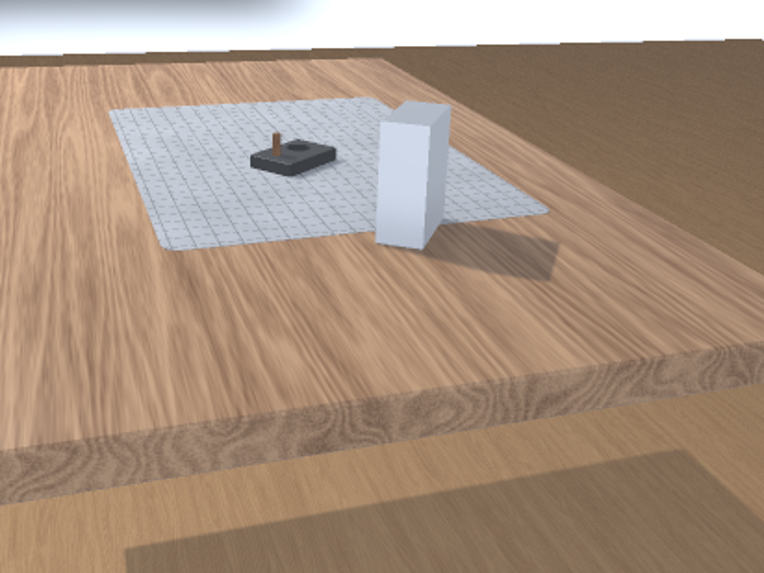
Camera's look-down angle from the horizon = 25°
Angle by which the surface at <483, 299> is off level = 0°
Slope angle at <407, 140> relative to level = 90°
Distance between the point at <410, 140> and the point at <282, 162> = 0.202 m
